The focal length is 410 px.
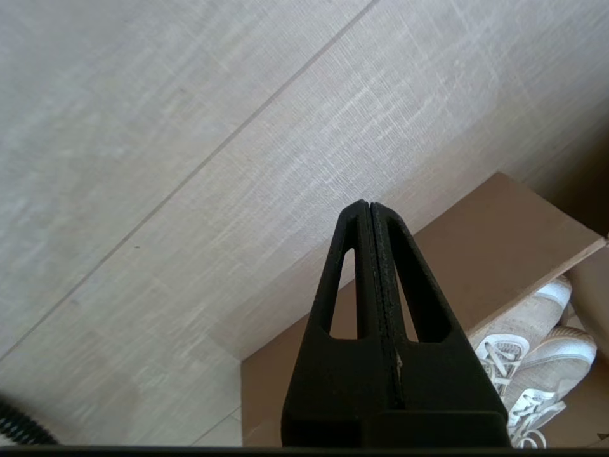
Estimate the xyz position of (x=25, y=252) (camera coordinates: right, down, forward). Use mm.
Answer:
(-210, 18, 323)

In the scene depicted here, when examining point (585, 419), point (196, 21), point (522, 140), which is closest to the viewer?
point (196, 21)

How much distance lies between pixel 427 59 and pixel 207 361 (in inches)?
12.69

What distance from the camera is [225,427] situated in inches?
17.23

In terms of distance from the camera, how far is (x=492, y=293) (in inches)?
10.57

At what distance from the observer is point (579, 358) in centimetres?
37.3

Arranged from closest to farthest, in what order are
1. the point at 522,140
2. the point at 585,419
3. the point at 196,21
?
the point at 196,21
the point at 522,140
the point at 585,419

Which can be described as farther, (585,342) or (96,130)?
(585,342)

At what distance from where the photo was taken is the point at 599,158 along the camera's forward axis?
340 millimetres

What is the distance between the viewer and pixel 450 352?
0.078 metres

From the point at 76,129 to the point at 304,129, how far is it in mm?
154

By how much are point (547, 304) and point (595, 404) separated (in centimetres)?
19.8

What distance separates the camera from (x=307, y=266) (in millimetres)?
358

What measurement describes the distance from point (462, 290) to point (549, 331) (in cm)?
13.1

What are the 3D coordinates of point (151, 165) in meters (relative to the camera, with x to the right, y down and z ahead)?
(-0.109, -0.045, 0.304)

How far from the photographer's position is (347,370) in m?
0.076

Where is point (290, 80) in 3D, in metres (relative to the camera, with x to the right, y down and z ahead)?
(-0.009, -0.102, 0.287)

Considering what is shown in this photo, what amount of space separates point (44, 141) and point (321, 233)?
206mm

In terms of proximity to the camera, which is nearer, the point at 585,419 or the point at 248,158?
the point at 248,158

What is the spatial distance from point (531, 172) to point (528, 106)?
0.058 metres

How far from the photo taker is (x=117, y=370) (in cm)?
38.4

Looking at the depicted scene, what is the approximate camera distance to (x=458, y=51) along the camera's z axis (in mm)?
289
